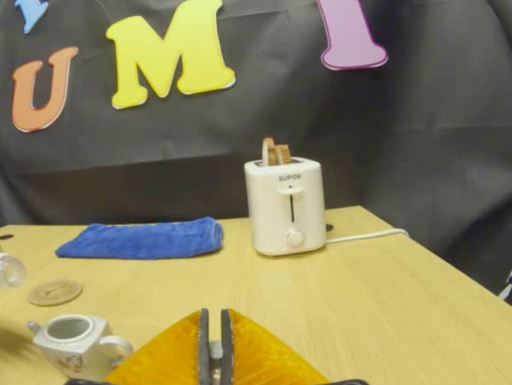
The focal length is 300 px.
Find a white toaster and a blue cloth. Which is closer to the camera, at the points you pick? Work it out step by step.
White toaster: pixel (285, 185), depth ≈ 44.9 cm
Blue cloth: pixel (165, 240), depth ≈ 57.4 cm
Depths: 44.9 < 57.4
Closer: white toaster
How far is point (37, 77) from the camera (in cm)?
85.0
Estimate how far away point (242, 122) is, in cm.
67.7
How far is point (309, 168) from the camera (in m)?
0.45
